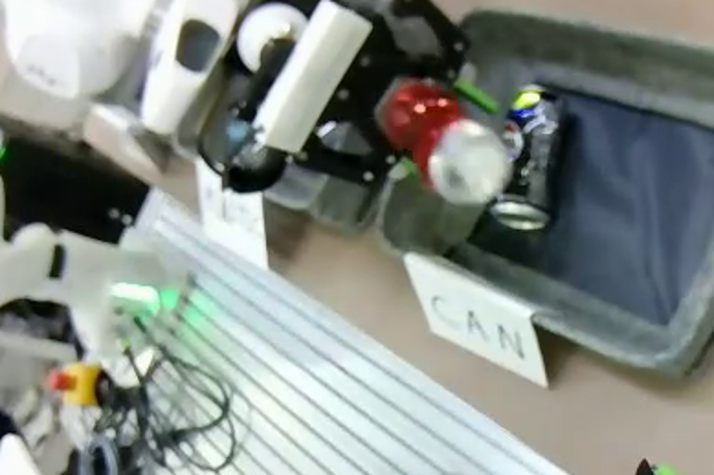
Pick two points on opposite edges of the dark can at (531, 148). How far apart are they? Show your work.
True size ≈ 12.4 cm
Endpoints: (518, 230), (542, 89)
Size in the image = √((542 − 518)² + (230 − 89)²) = 143 px
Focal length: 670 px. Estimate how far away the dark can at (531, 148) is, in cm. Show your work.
Depth = focal length × true size / size in the image = 670 × 12.4 / 143 = 58.1 cm
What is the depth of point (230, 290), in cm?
97.9
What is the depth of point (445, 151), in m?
0.393
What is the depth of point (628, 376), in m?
0.511
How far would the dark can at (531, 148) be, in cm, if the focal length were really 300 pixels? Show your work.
Depth = focal length × true size / size in the image = 300 × 12.4 / 143 = 26.0 cm
